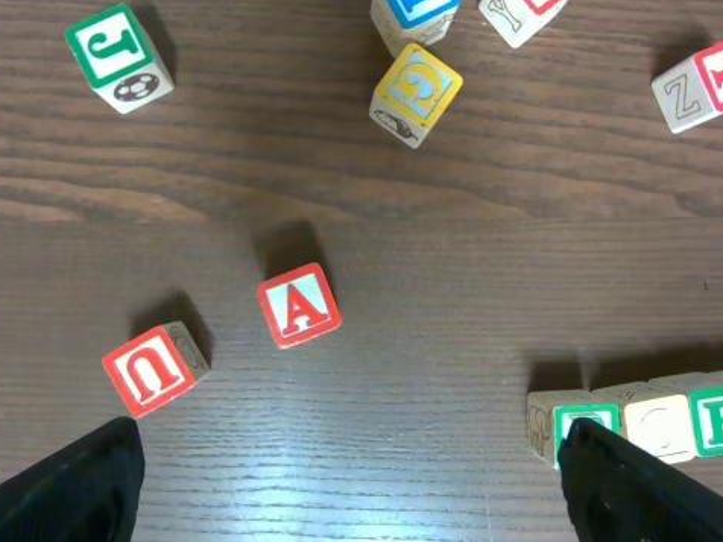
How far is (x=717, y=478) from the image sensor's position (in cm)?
25.5

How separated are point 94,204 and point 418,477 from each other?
21.0 centimetres

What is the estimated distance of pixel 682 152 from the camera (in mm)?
260

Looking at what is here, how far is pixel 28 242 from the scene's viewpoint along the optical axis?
9.32 inches

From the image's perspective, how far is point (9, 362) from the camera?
0.768 ft

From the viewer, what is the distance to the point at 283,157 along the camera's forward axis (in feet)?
0.809

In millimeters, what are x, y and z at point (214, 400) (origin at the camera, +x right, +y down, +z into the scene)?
(-72, 63, 240)

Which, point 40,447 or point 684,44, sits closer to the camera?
point 40,447

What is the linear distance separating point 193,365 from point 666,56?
0.936 ft

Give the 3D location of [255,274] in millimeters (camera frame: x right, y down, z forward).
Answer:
(-53, 2, 243)

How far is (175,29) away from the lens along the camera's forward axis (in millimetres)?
245

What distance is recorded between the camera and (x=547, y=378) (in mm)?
251

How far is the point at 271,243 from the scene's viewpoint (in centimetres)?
24.4

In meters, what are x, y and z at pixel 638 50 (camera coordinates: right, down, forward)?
(0.145, -0.115, 0.261)

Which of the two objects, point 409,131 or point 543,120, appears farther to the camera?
point 543,120

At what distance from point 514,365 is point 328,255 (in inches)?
4.27

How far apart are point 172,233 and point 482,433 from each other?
0.184m

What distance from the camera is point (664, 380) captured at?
0.250m

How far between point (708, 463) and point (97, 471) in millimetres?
291

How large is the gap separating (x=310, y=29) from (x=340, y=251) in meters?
0.114
